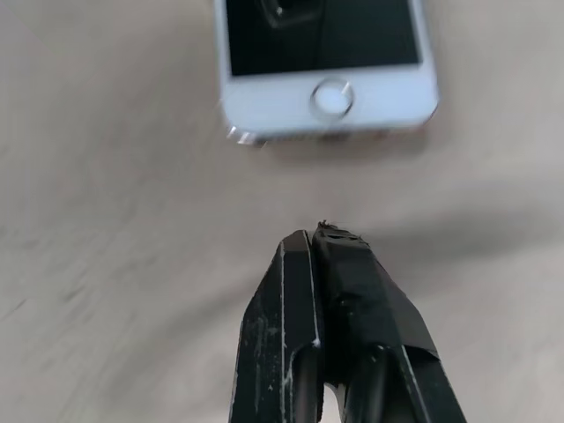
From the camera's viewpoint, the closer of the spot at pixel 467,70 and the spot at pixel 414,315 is the spot at pixel 414,315.
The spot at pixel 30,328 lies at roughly ten centimetres from the camera.
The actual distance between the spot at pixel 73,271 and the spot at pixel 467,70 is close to fourteen centimetres.
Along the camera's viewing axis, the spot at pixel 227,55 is ten centimetres out.
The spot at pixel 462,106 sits eleven centimetres from the camera.
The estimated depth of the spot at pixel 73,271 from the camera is ten centimetres.
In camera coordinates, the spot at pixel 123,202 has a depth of ten centimetres.
